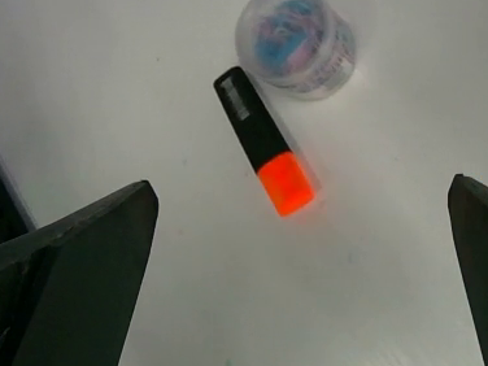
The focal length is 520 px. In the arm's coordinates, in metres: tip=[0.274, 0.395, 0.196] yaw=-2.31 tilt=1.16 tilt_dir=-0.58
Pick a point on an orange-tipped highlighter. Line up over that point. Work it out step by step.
Orange-tipped highlighter: at (262, 144)
Where the gripper would land: (412, 222)
Error right in the image ≈ -0.090 m
Error up in the image ≈ 0.051 m
Image right, in the arm's axes = (cos(yaw), sin(yaw)) = (cos(-2.31), sin(-2.31)) = (-0.674, -0.739)
Image up, in the arm's axes = (-sin(yaw), cos(yaw)) = (0.739, -0.674)
Move = error right · image right + error up · image up = -0.090 · (-0.674, -0.739) + 0.051 · (0.739, -0.674) = (0.098, 0.032) m
Target = tip + move = (0.274, 0.395) + (0.098, 0.032) = (0.372, 0.427) m
Distance to move = √(0.098² + 0.032²) = 0.103 m
Lined up to begin with (within 0.02 m)? 0.103 ≥ 0.02, so no
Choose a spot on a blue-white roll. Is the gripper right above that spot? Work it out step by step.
Blue-white roll: at (293, 43)
Where the gripper would land: (412, 222)
Error right in the image ≈ -0.053 m
Error up in the image ≈ 0.100 m
Image right, in the arm's axes = (cos(yaw), sin(yaw)) = (cos(-2.31), sin(-2.31)) = (-0.674, -0.739)
Image up, in the arm's axes = (-sin(yaw), cos(yaw)) = (0.739, -0.674)
Move = error right · image right + error up · image up = -0.053 · (-0.674, -0.739) + 0.100 · (0.739, -0.674) = (0.110, -0.028) m
Target = tip + move = (0.274, 0.395) + (0.110, -0.028) = (0.384, 0.367) m
Distance to move = √(0.110² + (-0.028)²) = 0.114 m
Lined up (within 0.02 m)? 0.114 ≥ 0.02, so no
